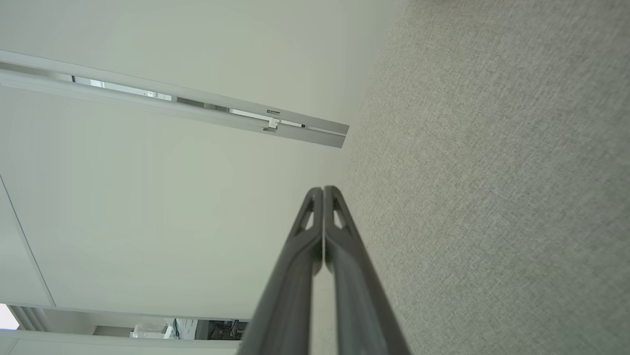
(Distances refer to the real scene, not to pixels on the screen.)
straight-line distance pixel [226, 282] to pixel [154, 306] ... 36.7 cm
pixel [31, 346] → pixel [282, 98] length ... 123.7 cm
farther from camera (pixel [511, 43] vs pixel [133, 141]) ... Pixel [133, 141]
distant one of pixel [282, 98], pixel [154, 306] ... Pixel [154, 306]
viewer distance to pixel [226, 282] ... 114.2 cm
